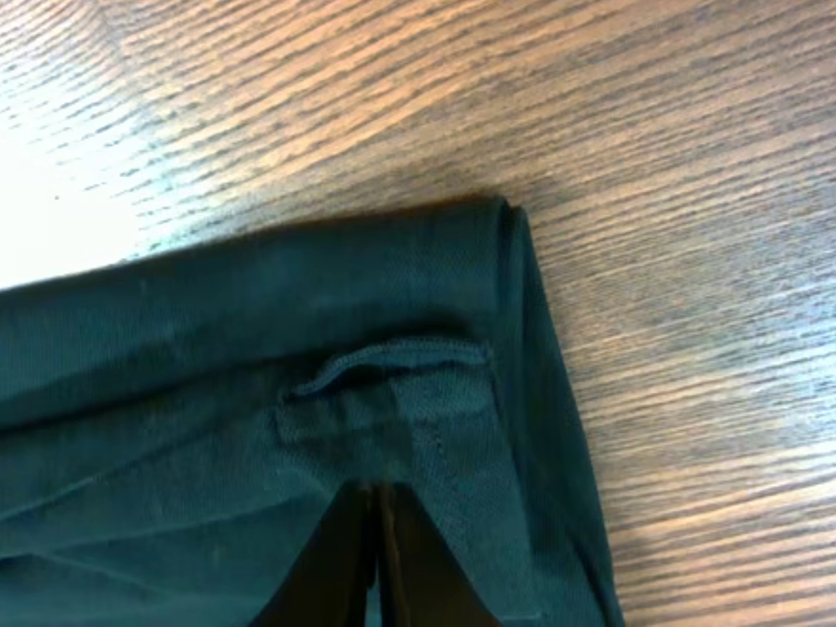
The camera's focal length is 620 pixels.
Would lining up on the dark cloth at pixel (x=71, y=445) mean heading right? nope
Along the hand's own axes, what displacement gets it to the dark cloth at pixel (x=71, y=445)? left by 87 millimetres / down by 43 millimetres / forward by 67 millimetres
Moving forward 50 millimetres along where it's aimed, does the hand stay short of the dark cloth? yep
